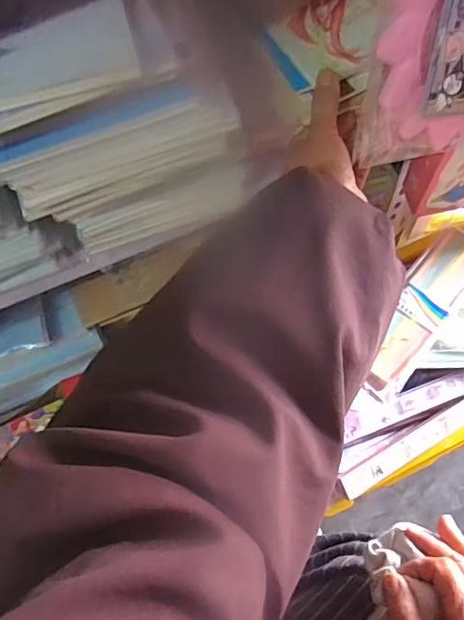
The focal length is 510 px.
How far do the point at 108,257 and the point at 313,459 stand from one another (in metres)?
0.29

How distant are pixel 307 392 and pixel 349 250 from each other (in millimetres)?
95

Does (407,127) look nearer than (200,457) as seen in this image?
No

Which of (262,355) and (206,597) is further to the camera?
(262,355)

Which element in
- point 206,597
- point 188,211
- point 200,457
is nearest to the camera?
point 206,597

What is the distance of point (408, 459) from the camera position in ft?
1.61

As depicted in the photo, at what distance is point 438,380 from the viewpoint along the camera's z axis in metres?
0.51

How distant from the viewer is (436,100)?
380mm

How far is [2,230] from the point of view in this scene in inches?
15.53

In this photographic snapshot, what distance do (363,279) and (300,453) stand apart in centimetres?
12.1

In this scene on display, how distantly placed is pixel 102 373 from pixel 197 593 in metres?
0.16

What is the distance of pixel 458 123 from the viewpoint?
413 mm

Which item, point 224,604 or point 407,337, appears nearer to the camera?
point 224,604

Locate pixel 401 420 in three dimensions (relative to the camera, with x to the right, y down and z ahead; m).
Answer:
(0.176, 0.115, 0.498)

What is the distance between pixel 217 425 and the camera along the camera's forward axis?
0.800 ft

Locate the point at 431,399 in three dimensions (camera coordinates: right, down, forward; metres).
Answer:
(0.210, 0.095, 0.506)

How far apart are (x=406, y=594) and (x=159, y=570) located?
24.5 centimetres

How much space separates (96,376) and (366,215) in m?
0.20

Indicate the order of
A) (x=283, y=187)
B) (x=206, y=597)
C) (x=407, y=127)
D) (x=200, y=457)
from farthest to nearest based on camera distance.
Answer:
(x=407, y=127) > (x=283, y=187) > (x=200, y=457) > (x=206, y=597)

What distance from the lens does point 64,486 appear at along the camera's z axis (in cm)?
22.2

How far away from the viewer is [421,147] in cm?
43.6

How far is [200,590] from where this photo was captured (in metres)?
0.18

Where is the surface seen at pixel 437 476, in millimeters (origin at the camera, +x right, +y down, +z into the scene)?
(362, 294, 831)
